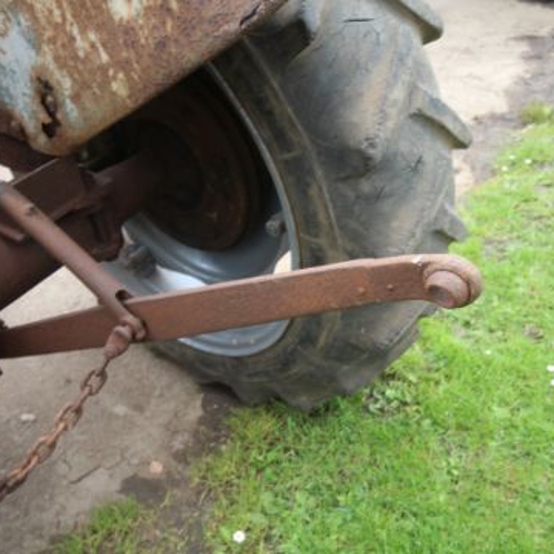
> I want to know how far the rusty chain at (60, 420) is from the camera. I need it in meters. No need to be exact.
About 1.45 meters.
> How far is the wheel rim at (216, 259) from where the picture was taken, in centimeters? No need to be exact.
About 231 centimeters.
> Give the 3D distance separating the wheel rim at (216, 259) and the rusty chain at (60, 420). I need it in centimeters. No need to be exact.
About 92 centimeters.
